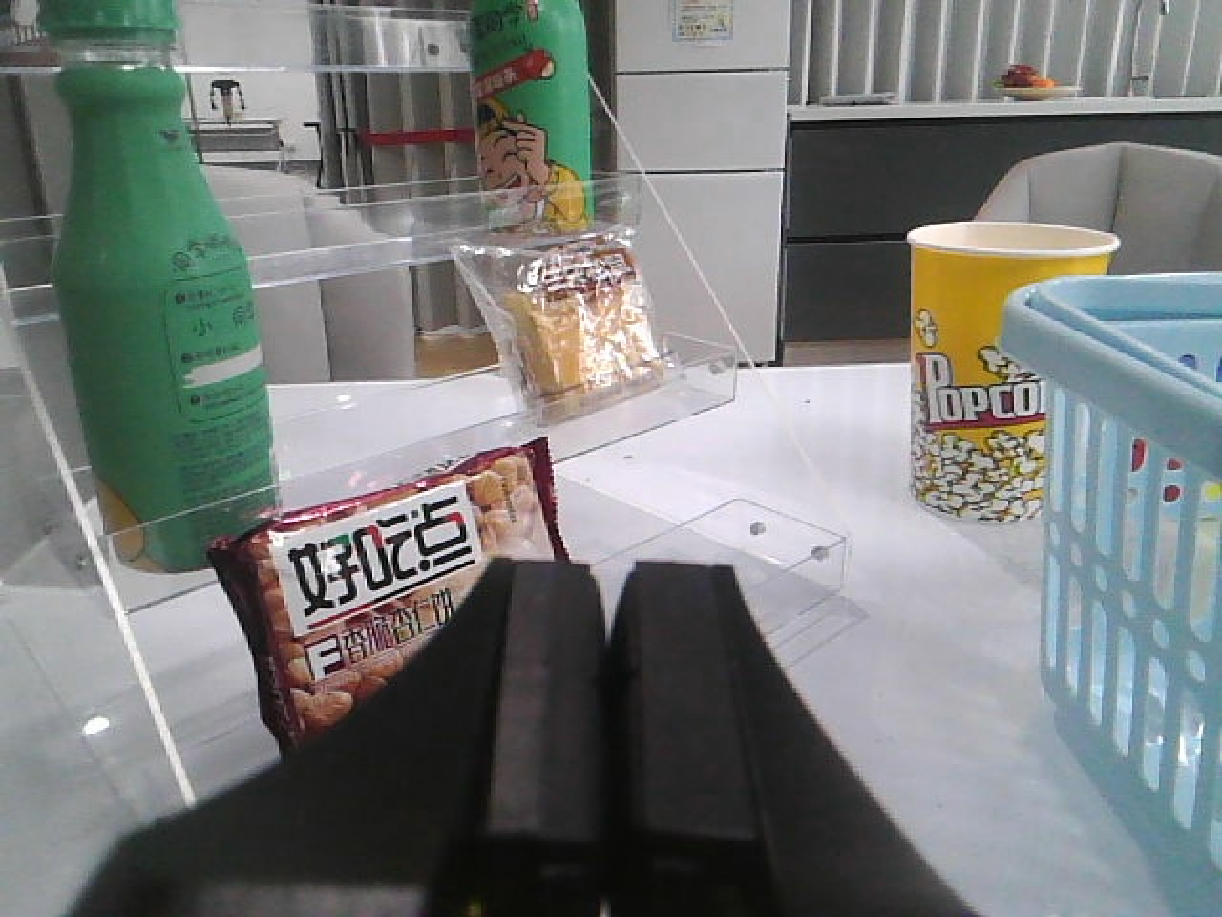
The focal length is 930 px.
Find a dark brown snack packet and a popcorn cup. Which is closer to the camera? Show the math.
Dark brown snack packet: at (340, 587), depth: about 33.6 cm
Popcorn cup: at (978, 405), depth: about 57.5 cm
Compare the depths: 33.6 < 57.5
Answer: dark brown snack packet
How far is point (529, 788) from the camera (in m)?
0.075
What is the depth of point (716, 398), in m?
0.539
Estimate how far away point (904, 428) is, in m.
0.774
